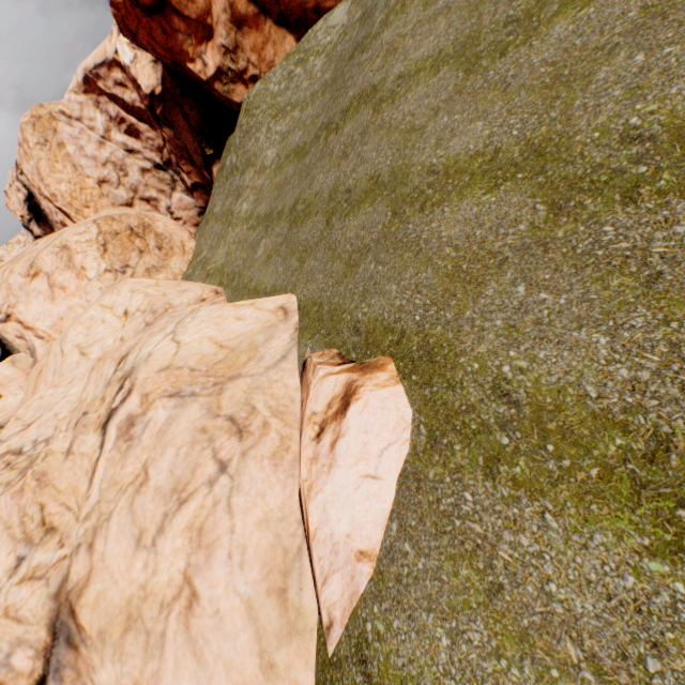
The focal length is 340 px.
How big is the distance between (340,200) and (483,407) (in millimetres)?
6916

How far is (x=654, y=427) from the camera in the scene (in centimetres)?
272

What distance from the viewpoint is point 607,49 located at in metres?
4.43

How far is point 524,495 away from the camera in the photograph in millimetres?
3133

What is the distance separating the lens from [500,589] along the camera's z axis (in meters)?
2.96

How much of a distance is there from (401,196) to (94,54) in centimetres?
5690

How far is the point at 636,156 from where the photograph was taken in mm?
3602

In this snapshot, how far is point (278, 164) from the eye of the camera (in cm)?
1684

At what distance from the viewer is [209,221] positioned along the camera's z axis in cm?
2344

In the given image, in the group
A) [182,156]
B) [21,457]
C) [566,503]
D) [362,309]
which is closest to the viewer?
[566,503]

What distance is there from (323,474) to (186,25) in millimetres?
29203

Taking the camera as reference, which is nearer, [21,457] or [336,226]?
[336,226]

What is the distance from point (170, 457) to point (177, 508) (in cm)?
106

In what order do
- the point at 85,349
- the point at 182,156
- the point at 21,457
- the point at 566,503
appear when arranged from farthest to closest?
the point at 182,156 → the point at 85,349 → the point at 21,457 → the point at 566,503

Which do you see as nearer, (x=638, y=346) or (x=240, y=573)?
(x=638, y=346)

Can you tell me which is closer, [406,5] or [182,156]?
[406,5]

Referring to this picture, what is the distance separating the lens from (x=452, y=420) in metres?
3.88

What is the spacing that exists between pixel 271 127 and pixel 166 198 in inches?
1526

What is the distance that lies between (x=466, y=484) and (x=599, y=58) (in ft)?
18.5

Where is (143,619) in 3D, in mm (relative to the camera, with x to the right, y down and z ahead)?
(-2930, 4083, 5055)

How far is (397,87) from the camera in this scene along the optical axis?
859 centimetres

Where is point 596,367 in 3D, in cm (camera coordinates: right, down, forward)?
(233, 23, 314)

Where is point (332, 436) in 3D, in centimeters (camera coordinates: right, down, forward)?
(-14, 132, 483)
